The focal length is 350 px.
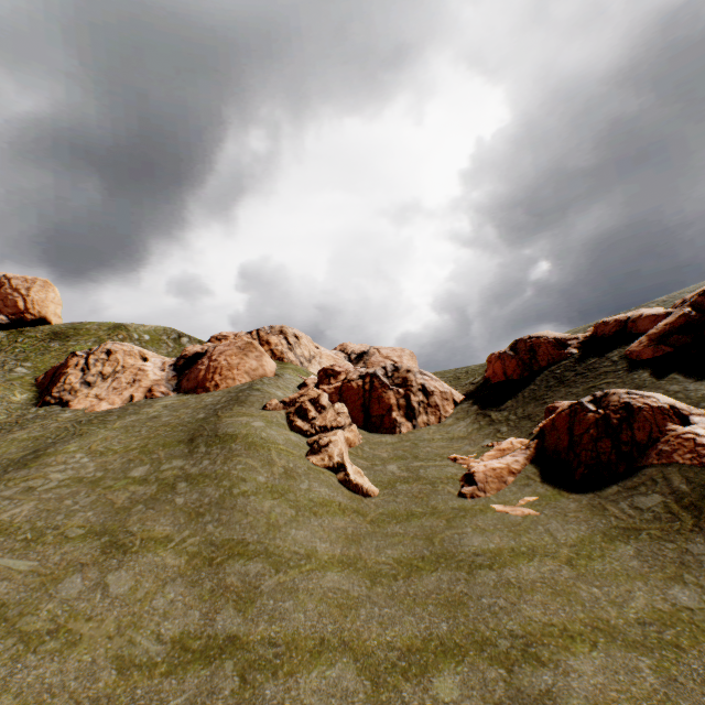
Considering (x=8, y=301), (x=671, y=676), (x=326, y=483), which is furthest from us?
(x=8, y=301)

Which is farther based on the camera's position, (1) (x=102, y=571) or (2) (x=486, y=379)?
(2) (x=486, y=379)

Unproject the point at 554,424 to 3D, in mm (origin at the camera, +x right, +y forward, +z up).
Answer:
(10295, 17953, -3675)

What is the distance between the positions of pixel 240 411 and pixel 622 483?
20221 millimetres

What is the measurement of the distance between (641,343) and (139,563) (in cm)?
2668

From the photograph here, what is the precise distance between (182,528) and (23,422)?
23534 mm

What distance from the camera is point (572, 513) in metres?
13.0

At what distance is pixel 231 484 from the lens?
1552cm

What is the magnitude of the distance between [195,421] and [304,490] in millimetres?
10422

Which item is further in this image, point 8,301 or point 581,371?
point 8,301

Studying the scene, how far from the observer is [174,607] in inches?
400

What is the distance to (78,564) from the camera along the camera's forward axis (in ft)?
37.4

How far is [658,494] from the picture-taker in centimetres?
1230

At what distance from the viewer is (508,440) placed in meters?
20.3

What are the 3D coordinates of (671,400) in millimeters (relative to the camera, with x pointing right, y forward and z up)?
(13761, 15211, -2068)

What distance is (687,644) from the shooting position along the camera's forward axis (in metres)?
7.71

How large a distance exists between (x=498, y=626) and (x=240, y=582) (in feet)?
24.4

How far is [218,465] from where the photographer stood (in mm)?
16906

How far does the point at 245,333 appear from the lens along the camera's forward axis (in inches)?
2331

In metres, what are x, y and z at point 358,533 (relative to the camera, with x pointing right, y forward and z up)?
(0.23, 13.63, -7.01)

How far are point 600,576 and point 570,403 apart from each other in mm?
9892

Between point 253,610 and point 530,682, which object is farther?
point 253,610

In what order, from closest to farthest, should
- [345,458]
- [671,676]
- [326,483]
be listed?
[671,676] → [326,483] → [345,458]
